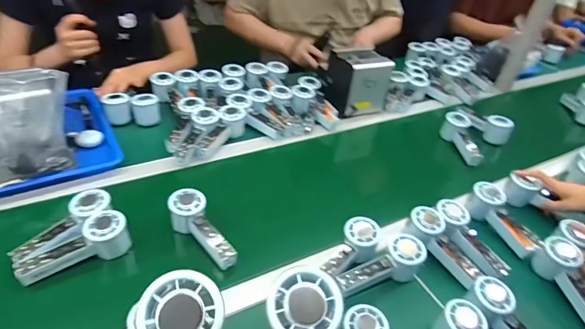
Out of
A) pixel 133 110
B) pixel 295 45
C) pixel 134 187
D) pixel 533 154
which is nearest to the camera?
pixel 134 187

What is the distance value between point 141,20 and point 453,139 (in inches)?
36.95

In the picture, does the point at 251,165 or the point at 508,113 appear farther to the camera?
the point at 508,113

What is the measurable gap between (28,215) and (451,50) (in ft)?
4.641

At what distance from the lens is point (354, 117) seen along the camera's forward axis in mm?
1014

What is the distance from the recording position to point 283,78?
108.8cm

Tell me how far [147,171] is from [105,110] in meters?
0.225

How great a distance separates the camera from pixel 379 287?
0.629 m

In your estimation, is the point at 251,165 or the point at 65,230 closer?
the point at 65,230

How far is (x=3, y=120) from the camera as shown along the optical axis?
0.647 metres

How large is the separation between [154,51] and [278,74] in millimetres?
407

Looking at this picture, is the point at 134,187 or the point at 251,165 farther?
the point at 251,165

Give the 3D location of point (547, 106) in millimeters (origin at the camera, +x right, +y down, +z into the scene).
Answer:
(874, -199, 1283)

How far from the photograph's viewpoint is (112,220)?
587mm

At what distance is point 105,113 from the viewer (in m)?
0.868

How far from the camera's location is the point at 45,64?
0.902 meters

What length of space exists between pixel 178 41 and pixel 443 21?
3.915ft

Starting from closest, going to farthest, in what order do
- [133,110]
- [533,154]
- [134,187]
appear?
[134,187] → [133,110] → [533,154]

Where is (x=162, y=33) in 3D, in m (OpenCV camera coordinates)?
(-0.401, -0.403, 1.156)

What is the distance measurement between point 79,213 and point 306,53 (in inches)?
33.67

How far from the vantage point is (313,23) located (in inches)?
47.48

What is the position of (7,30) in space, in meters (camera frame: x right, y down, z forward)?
(-0.714, -0.336, 0.939)

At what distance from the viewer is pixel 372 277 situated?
1.908 feet
